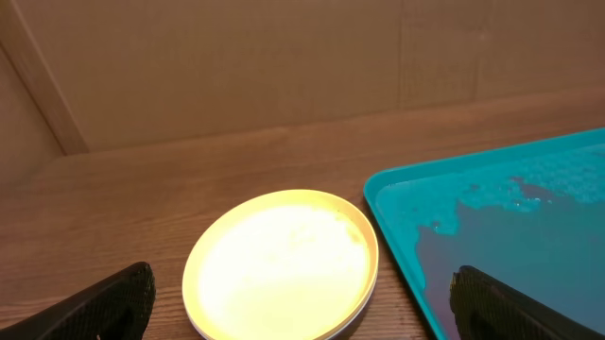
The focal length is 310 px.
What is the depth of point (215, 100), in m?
0.611
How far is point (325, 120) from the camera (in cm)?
62.2
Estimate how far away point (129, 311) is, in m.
0.083
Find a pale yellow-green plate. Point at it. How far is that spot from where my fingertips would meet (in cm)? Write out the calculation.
Where the fingertips would meet: at (300, 279), depth: about 9.5 cm
Pale yellow-green plate: at (282, 265), depth: about 30.0 cm
Forward = object depth - fingertip depth = 30.0 - 9.5 = 20.5 cm
Right of the fingertips: about -2.0 cm
Down from the fingertips: about 5.9 cm
Total distance = sqrt(forward^2 + right^2 + down^2) = sqrt(20.5^2 + (-2.0)^2 + 5.9^2) = 21.4 cm
